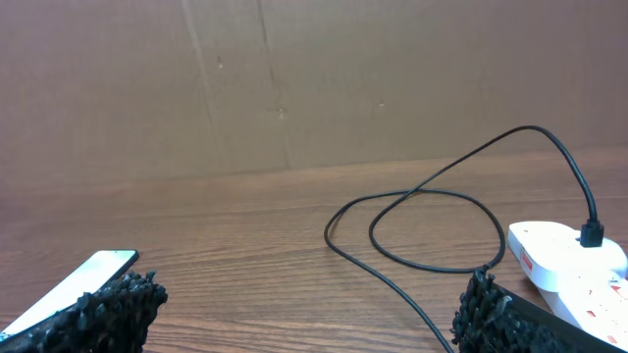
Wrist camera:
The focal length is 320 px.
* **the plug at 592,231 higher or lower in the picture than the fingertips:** Higher.
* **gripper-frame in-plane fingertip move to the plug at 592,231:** 24.0 cm right, then 8.6 cm down.
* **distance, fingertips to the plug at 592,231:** 29.9 cm.
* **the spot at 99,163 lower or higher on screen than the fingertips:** Higher.
